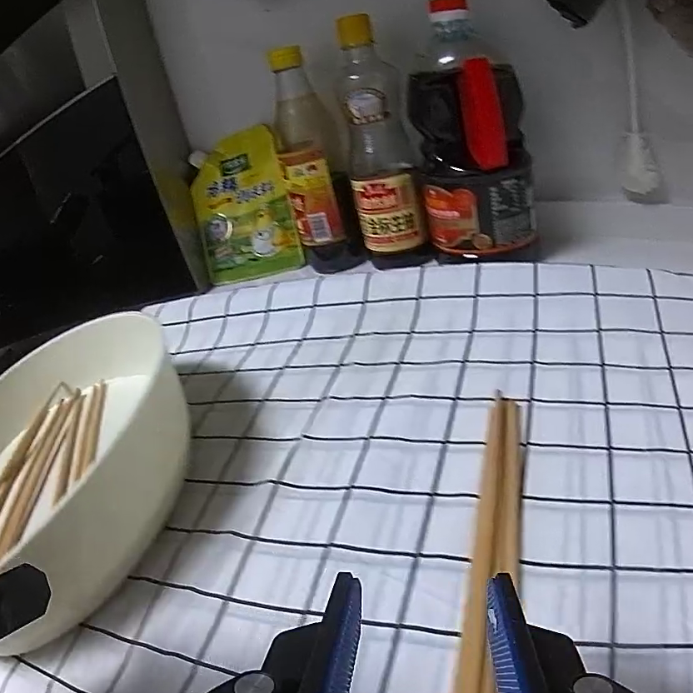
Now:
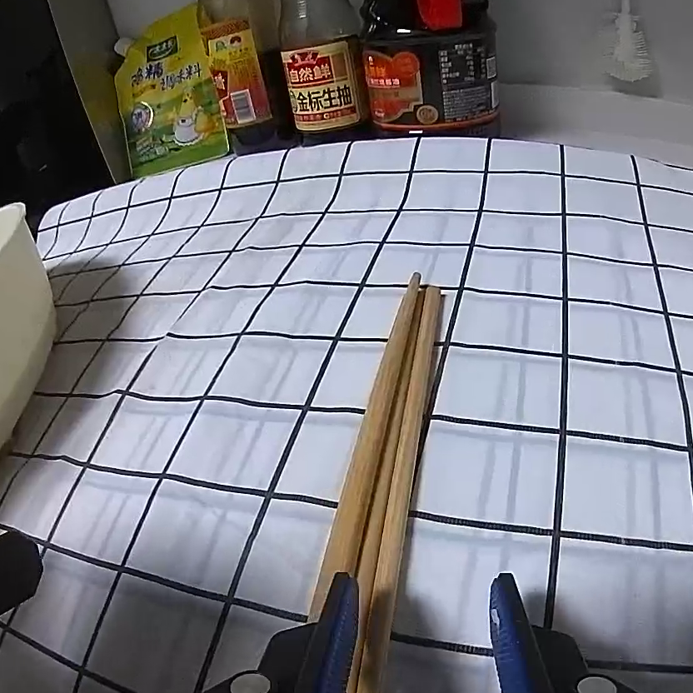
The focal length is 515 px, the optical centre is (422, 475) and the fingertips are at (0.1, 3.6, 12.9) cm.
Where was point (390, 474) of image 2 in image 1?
[503, 540]
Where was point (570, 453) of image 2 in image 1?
[619, 519]
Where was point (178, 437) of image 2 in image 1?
[335, 517]
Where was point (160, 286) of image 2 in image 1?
[281, 394]
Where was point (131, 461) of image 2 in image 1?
[296, 535]
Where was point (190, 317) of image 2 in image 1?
[319, 422]
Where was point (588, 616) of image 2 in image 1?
[638, 649]
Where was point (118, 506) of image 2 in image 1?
[292, 569]
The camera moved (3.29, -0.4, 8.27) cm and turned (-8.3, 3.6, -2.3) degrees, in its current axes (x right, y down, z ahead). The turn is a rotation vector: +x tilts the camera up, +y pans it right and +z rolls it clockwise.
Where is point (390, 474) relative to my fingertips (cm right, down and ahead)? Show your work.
Match in image 1: (503, 540)
Lens distortion: small
Without the rotation = (503, 540) rotated by (8.3, -3.6, 2.3) degrees = (468, 467)
Disparity in x = 468 - 390 = 78 px
Pixels from centre = 468 - 422 = 46 px
Depth = (focal length * move right - pixels from centre * move ahead) / disparity = (515 * 3.29 - 46 * 8.27) / 78 = (1694.35 - 380.42) / 78 = 1313.93 / 78 = 16.8 cm
Right of the camera = (x - centre x) * depth / focal length = (390 - 422) * 16.8 / 515 = -1.0 cm
Down from the camera = (y - centre y) * depth / focal length = (474 - 475) * 16.8 / 515 = 0.0 cm
From the fingertips = (right, down, depth) - fingertips = (-1.0, 0.0, 16.8) - (0.1, 3.6, 12.9) = (-1.1, -3.6, 3.9) cm
Between the fingers? no
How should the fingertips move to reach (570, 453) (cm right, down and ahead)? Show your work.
Match in image 1: (619, 519)
Lens distortion: too large to triangulate
Estimated depth ≈ 16.8 cm
Right of the camera ≈ 5.0 cm
Down from the camera ≈ -0.7 cm
From the fingertips = (right, down, depth) - fingertips = (5.0, -0.7, 16.8) - (0.1, 3.6, 12.9) = (4.9, -4.3, 3.9) cm
Between the fingers? no
